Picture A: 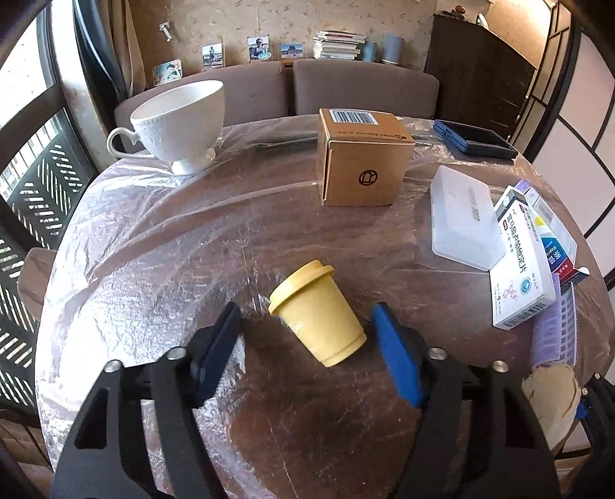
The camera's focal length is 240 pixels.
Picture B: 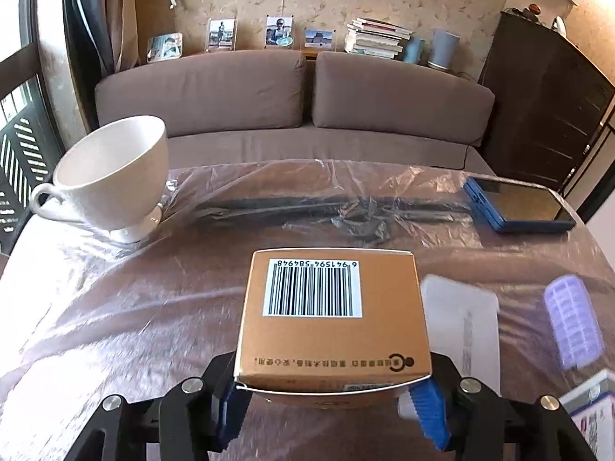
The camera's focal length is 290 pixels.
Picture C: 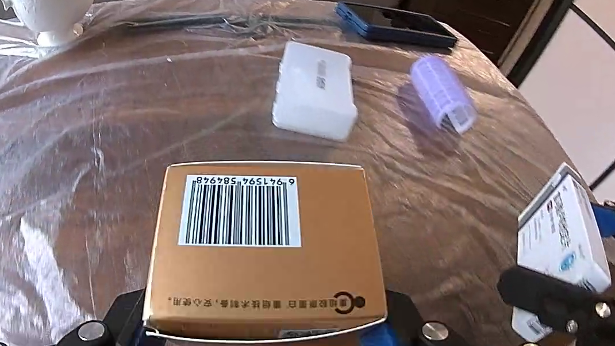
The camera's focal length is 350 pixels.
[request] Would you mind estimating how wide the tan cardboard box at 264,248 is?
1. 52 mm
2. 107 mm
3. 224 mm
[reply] 1.
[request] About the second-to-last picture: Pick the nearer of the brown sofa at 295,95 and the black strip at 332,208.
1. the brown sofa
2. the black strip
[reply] 2.
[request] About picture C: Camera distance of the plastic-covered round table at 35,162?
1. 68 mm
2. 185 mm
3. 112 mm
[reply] 2.
